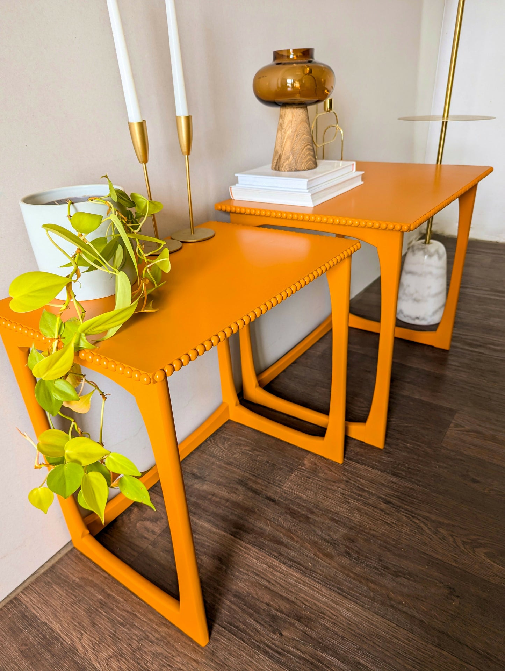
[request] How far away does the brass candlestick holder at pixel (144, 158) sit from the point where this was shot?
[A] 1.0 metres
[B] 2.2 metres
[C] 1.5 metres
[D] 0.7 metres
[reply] A
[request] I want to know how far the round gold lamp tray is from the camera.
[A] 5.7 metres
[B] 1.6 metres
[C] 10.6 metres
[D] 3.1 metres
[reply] B
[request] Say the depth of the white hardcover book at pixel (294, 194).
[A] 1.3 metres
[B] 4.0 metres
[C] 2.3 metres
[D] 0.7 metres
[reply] A
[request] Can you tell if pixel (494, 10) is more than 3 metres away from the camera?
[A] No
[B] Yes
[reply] A
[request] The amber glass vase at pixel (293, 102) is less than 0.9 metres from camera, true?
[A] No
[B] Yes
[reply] A
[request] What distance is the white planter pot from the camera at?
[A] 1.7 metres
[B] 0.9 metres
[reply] B
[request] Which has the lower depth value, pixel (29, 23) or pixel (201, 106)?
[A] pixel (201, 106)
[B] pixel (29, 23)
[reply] B
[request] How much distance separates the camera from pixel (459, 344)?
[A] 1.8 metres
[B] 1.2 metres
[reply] A
